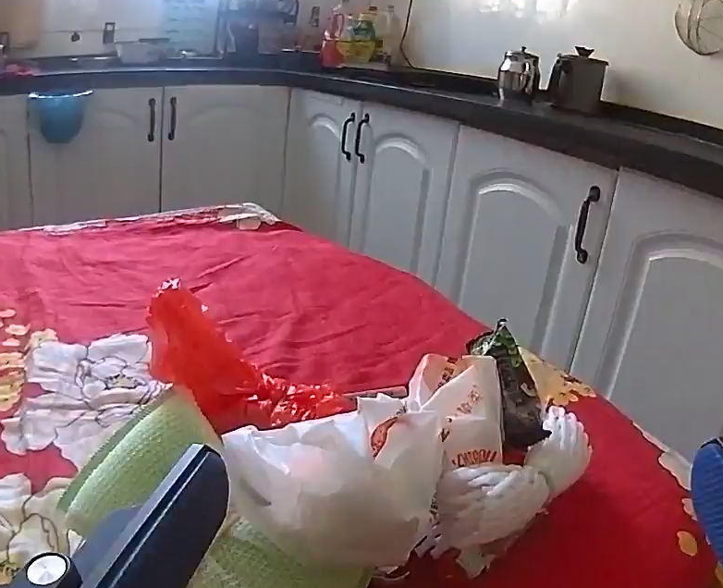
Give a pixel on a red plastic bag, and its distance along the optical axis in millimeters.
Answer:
(202, 347), 271 millimeters

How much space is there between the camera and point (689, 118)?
3.884ft

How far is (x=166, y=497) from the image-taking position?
0.093 metres

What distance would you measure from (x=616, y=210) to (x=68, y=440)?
792 mm

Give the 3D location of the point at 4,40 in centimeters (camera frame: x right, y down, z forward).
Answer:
(-133.6, -89.6, 161.8)

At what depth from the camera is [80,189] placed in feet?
4.957

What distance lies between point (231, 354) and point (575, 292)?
753 millimetres

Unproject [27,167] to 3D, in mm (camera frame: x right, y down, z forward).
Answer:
(-970, -352, 1401)

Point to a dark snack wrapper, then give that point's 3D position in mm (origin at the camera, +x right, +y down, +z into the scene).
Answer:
[512, 379], at (84, 48, 309)

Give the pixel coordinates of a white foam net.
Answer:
(528, 477)

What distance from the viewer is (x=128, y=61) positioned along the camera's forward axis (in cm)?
179.9

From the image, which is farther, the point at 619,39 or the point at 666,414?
the point at 619,39

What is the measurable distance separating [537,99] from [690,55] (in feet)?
1.373

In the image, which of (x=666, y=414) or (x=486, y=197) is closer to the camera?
(x=666, y=414)

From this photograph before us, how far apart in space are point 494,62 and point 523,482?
1.730m

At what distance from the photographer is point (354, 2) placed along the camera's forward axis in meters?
2.211

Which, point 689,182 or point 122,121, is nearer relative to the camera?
point 689,182

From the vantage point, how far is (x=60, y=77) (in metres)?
1.364

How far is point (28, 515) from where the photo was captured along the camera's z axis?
0.248 m

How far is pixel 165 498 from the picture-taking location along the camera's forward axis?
0.303ft
